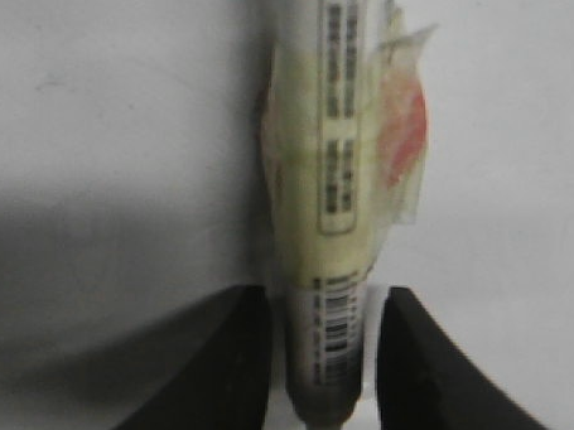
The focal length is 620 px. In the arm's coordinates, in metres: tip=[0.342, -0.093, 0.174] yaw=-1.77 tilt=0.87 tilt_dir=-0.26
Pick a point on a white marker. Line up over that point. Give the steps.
White marker: pixel (333, 130)
Going straight down, the gripper lands at: (325, 331)
Gap right in the picture ~ -0.004 m
Gap up in the picture ~ 0.016 m
Picture right, in the arm's axes = (cos(yaw), sin(yaw)) = (cos(-1.77), sin(-1.77)) = (-0.198, -0.980)
Picture up, in the arm's axes = (-sin(yaw), cos(yaw)) = (0.980, -0.198)
Move = gap right * picture right + gap up * picture up = -0.004 * (-0.198, -0.980) + 0.016 * (0.980, -0.198) = (0.016, 0.001) m
Goal = tip + move = (0.342, -0.093) + (0.016, 0.001) = (0.358, -0.092) m
Length of the move = sqrt(0.016**2 + 0.001**2) = 0.016 m
Lined up already (within 0.02 m)? 0.016 < 0.02, so yes
